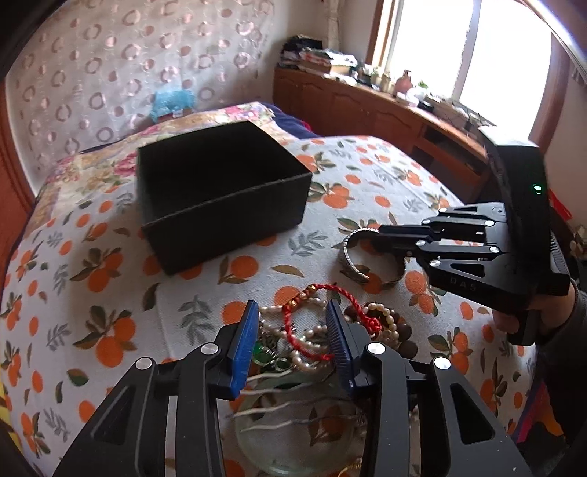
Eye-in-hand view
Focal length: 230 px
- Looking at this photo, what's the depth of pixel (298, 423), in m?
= 0.107
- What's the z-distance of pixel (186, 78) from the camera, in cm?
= 131.2
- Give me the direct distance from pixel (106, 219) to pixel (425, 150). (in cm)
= 137.3
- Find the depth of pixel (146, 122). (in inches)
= 54.0
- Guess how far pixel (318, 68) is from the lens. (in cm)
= 132.6
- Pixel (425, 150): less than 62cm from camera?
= no
